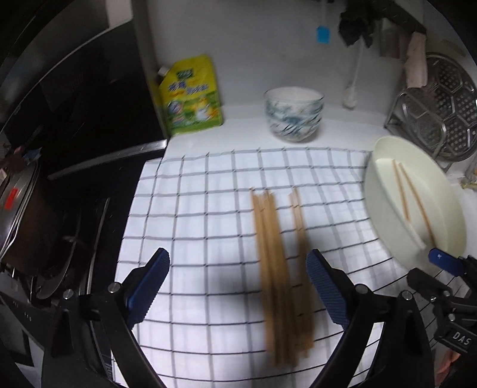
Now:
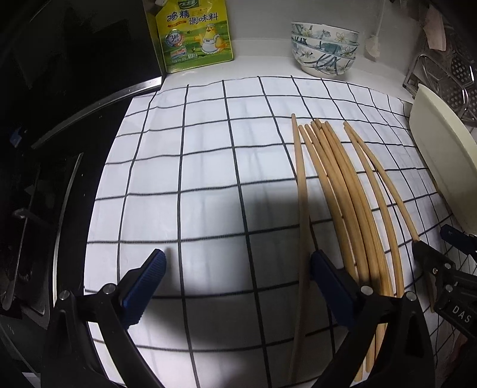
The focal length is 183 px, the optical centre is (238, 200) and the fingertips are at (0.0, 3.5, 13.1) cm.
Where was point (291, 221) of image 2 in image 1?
[232, 262]
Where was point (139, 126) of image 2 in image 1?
[150, 190]
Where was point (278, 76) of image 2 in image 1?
[248, 150]
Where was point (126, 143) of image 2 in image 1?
[142, 202]
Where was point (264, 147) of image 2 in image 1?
[224, 214]
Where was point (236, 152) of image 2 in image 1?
[207, 217]
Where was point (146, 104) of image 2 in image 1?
[154, 170]
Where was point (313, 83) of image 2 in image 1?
[275, 154]
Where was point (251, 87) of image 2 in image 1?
[227, 162]
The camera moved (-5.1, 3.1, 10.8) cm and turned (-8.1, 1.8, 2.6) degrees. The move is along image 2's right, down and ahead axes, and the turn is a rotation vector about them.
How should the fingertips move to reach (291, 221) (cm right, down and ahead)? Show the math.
In image 1: (232, 262)
Lens distortion: small
Corrected for the turn = (232, 262) rotated by (8.1, -1.8, -2.6) degrees = (229, 235)
Shift in x = 229 - 291 = -62 px
Pixels from centre = 229 - 238 = -9 px
Depth = (focal length * move right - pixels from centre * move ahead) / shift = (183 * (-5.1) - (-9) * 10.8) / (-62) = (-933.3 - (-97.2)) / (-62) = -836.1 / (-62) = 13.5 cm
Right of the camera: about 4.1 cm
Down from the camera: about 1.6 cm
From the fingertips = (right, down, depth) - fingertips = (4.1, 1.6, 13.5) - (0.0, 3.5, 13.1) = (4.1, -1.9, 0.4) cm
Between the fingers? maybe
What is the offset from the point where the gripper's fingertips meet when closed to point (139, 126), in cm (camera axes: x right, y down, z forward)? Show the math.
In image 1: (150, 190)
Lens distortion: too large to triangulate
Estimated depth: about 16.8 cm
Right of the camera: about -10.8 cm
Down from the camera: about -8.0 cm
From the fingertips = (right, down, depth) - fingertips = (-10.8, -8.0, 16.8) - (0.0, 3.5, 13.1) = (-10.8, -11.5, 3.7) cm
Between the fingers? no
